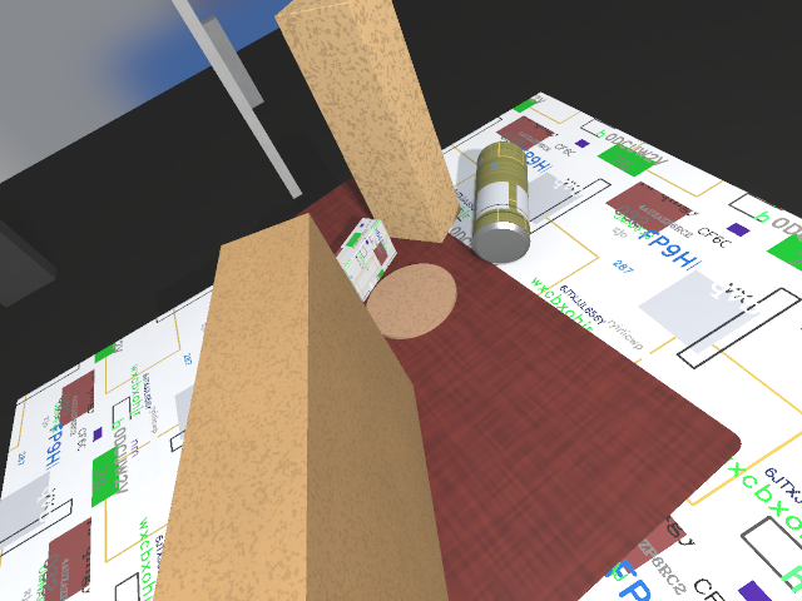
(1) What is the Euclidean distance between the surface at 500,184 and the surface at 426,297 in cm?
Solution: 12.9 centimetres.
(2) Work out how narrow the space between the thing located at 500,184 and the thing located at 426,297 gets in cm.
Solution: 3.2 centimetres.
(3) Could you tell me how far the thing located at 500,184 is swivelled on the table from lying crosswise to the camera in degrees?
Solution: 82 deg.
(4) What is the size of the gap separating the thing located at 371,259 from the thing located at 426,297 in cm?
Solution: 0.4 centimetres.
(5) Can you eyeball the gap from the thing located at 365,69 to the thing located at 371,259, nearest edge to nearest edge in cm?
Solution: 2.1 centimetres.
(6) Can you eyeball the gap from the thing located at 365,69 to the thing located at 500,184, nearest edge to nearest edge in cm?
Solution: 2.3 centimetres.
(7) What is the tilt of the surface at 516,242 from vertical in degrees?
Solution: 0 deg.
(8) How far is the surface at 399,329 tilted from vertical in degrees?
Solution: 88 deg.
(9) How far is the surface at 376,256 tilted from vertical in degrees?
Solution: 0 deg.
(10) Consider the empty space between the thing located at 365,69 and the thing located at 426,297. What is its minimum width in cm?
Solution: 3.3 centimetres.
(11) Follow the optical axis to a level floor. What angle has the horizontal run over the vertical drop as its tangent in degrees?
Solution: 46 deg.
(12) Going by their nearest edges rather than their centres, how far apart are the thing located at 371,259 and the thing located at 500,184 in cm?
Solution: 9.2 centimetres.
